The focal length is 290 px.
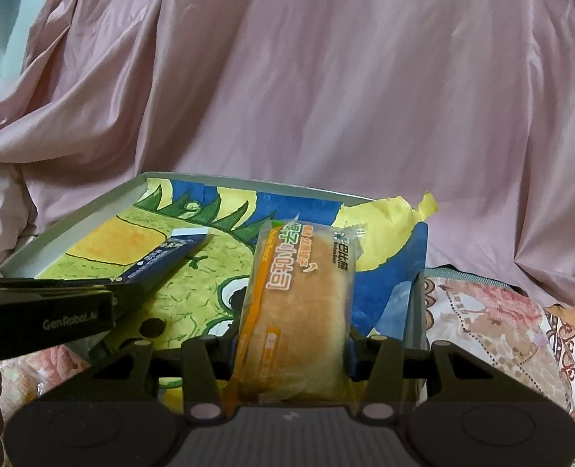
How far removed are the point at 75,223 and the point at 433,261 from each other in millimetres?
458

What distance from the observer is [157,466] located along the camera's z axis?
1.35 inches

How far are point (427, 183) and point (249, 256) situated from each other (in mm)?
288

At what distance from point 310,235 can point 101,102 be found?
377mm

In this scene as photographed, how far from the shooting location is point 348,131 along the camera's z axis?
37.1cm

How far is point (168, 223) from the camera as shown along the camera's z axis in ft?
1.08

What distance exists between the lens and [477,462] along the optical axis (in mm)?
31

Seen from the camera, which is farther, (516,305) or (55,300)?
(516,305)

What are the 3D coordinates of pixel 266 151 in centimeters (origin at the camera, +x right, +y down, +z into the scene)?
(-3.1, -12.3, 42.9)

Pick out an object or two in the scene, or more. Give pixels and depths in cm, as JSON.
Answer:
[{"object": "shallow grey cardboard box", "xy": [90, 214], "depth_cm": 30.4}, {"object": "floral bedsheet", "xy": [499, 317], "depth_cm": 17.8}]

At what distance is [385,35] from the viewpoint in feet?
0.95

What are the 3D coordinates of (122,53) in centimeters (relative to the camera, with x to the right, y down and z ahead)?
(-23.7, -26.3, 31.4)

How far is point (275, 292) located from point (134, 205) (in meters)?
0.33

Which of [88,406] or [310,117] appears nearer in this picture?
[88,406]

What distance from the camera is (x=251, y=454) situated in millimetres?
40

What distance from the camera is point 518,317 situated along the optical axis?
7.02 inches

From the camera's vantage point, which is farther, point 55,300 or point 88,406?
point 55,300

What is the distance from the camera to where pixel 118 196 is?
344 mm
